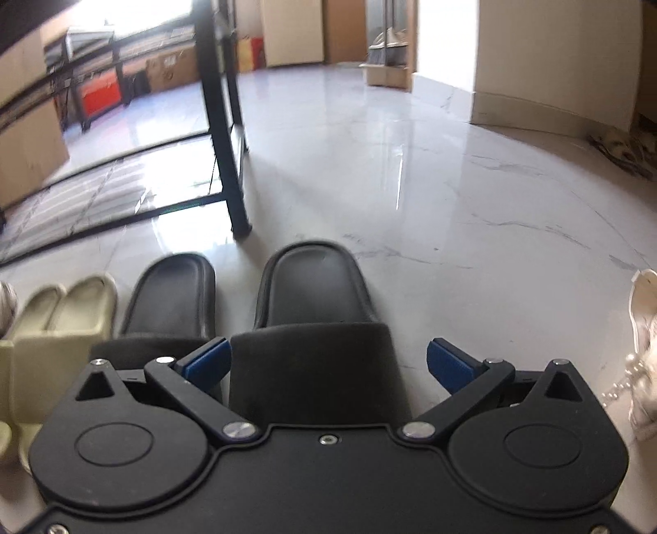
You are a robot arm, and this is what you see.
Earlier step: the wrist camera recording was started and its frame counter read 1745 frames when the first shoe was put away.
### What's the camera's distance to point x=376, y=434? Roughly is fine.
Its depth is about 0.06 m.

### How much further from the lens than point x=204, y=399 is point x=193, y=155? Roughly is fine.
Around 0.50 m deeper.

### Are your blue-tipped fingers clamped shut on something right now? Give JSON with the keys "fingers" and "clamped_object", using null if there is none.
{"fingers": "open", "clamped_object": null}

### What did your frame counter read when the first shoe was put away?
It read 1745 frames.

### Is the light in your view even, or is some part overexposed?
It's uneven, with the top left washed out by bright light that also reflects off the glossy floor.

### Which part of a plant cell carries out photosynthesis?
The chloroplast

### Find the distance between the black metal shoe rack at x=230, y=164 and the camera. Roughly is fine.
Depth: 0.30 m.

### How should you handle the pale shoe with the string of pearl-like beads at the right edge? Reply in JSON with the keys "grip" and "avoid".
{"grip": "hold the shoe's body gently", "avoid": "pulling or snagging the beads"}

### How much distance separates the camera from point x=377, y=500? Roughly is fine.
The camera is 0.04 m from point x=377, y=500.

